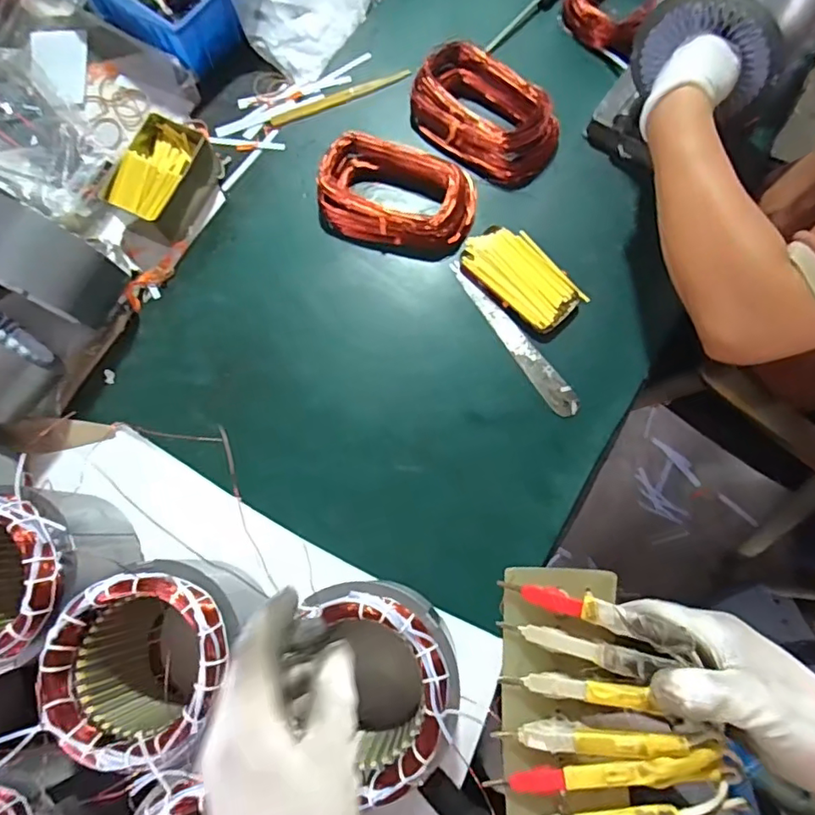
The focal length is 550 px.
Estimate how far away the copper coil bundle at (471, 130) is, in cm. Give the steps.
Opposite edges: (417, 71), (552, 159)
Actual size ≈ 20.6 cm
Apparent size = sqrt((552 - 417)^2 + (159 - 71)^2) = 161 px
Distance from the camera = focal length * actual size / apparent size = 550 * 20.6 / 161 = 70.4 cm
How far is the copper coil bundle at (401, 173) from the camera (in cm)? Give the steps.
Opposite edges: (316, 176), (474, 221)
Actual size ≈ 20.1 cm
Apparent size = sqrt((474 - 316)^2 + (221 - 176)^2) = 164 px
Distance from the camera = focal length * actual size / apparent size = 550 * 20.1 / 164 = 67.4 cm
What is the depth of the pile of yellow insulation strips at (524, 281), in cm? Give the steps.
Opposite edges: (472, 236), (561, 324)
Actual size ≈ 14.9 cm
Apparent size = sqrt((561 - 472)^2 + (324 - 236)^2) = 125 px
Distance from the camera = focal length * actual size / apparent size = 550 * 14.9 / 125 = 65.6 cm
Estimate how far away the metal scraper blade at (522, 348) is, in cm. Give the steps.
Opposite edges: (454, 261), (573, 415)
Actual size ≈ 22.9 cm
Apparent size = sqrt((573 - 454)^2 + (415 - 261)^2) = 195 px
Distance from the camera = focal length * actual size / apparent size = 550 * 22.9 / 195 = 64.6 cm
